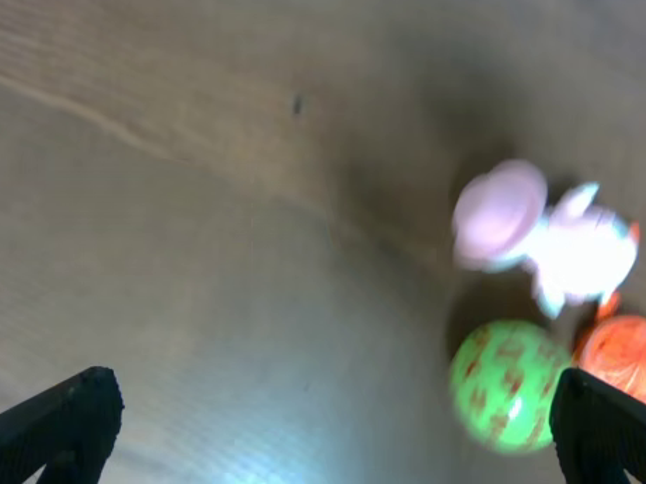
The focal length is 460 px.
<question>does the gripper need to shift right to line up with the green numbered ball</question>
<answer>yes</answer>
<question>Distance from the jaw tips to the green numbered ball along the approach axis? Answer in a sentence.</question>
<answer>That'd be 10.9 cm.</answer>
